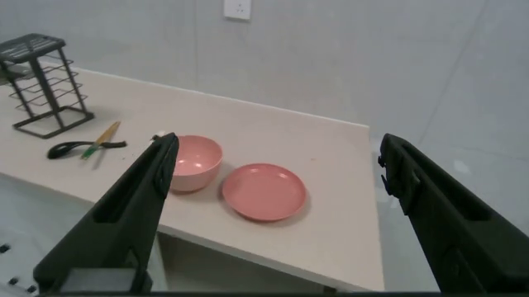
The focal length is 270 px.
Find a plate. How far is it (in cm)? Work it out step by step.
Location: (263, 190)
Opposite edges: (222, 192), (305, 192)
Apparent span = 305 - 222 = 83 px
Actual span: about 15.8 cm
Distance = focal length * actual span / apparent span = 270 * 15.8 / 83 = 51.4 cm
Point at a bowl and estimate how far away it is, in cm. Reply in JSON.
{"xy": [199, 157], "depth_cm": 58.0}
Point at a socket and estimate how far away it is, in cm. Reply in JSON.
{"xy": [234, 12], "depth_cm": 81.0}
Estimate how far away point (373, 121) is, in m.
0.867
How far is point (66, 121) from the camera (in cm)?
71.1
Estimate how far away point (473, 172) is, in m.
0.851
